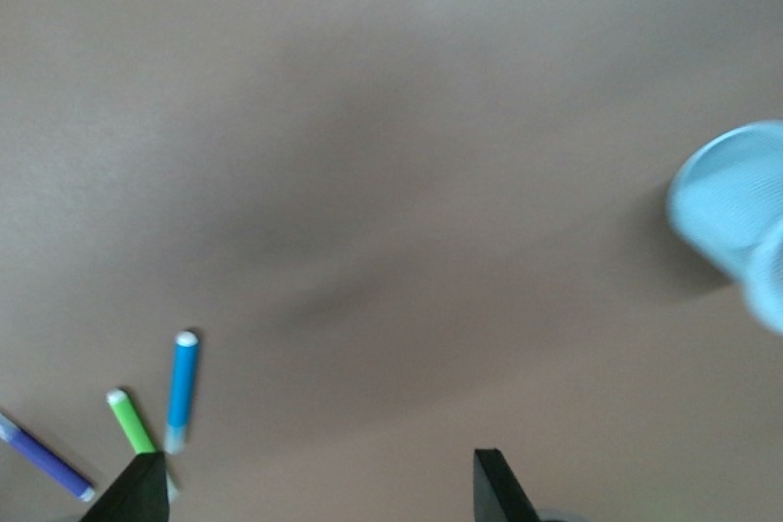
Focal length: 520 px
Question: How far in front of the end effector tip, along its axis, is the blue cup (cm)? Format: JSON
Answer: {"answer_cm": 13.2}

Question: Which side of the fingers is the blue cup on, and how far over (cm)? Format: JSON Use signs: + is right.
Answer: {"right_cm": 21.8}

